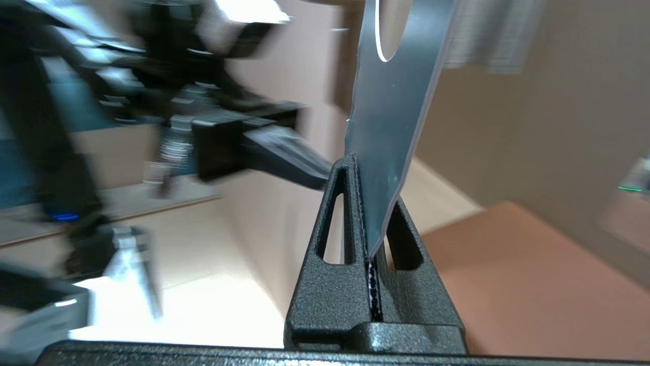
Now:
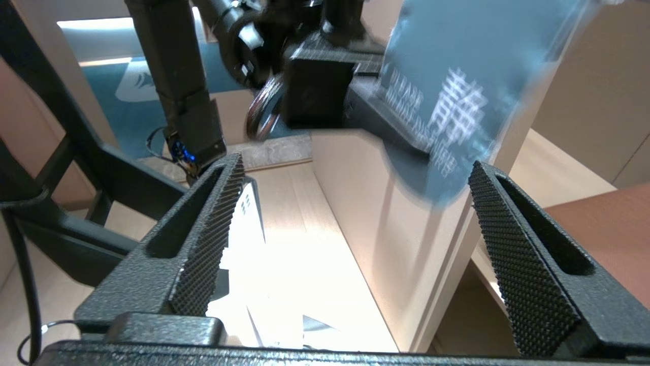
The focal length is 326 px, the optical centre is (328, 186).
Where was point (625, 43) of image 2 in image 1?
[471, 93]
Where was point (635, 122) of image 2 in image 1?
[485, 155]
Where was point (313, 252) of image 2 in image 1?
[224, 294]
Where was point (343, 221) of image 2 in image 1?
[254, 258]
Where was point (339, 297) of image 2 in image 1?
[253, 337]
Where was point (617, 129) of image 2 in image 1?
[474, 160]
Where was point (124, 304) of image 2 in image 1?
on the gripper
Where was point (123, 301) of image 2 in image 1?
on the gripper
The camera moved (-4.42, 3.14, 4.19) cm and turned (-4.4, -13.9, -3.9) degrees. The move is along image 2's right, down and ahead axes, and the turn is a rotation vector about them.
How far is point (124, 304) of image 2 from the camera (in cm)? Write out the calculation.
Same point in image 1: it moves with the camera, so can't triangulate
Depth ≈ 6.5 cm
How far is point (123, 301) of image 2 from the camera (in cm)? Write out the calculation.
Same point in image 1: it moves with the camera, so can't triangulate
Depth ≈ 6.5 cm
